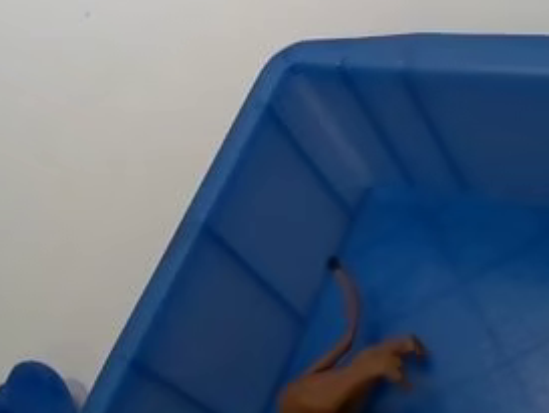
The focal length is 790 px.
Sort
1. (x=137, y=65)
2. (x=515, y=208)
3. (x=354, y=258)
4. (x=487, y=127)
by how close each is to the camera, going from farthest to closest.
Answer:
(x=137, y=65), (x=354, y=258), (x=515, y=208), (x=487, y=127)

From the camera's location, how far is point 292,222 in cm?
27.8

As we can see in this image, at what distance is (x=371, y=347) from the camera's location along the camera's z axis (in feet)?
0.855

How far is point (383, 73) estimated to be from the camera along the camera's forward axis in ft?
0.809

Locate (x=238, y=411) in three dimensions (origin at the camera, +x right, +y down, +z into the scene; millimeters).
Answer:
(-12, 70, 265)

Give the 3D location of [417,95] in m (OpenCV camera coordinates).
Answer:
(0.045, -0.034, 0.248)

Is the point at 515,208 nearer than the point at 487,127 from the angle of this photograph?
No

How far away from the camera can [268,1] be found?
419 mm

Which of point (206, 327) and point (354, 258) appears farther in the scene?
point (354, 258)

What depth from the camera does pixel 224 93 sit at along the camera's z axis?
1.307 ft

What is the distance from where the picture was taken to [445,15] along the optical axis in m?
0.352

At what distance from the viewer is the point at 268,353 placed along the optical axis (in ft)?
0.899

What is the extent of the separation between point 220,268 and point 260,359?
3.9 cm

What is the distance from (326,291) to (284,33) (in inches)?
6.25

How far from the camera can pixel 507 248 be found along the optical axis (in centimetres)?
26.6

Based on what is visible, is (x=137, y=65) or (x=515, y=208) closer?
(x=515, y=208)

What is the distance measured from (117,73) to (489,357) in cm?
28.1

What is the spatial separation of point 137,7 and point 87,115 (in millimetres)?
76

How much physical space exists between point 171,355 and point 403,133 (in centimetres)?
10.6

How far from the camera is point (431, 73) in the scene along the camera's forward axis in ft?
0.776

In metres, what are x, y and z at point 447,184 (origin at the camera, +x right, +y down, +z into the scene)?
(0.062, -0.008, 0.283)

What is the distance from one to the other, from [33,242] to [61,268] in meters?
0.030

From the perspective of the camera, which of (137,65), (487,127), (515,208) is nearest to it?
(487,127)
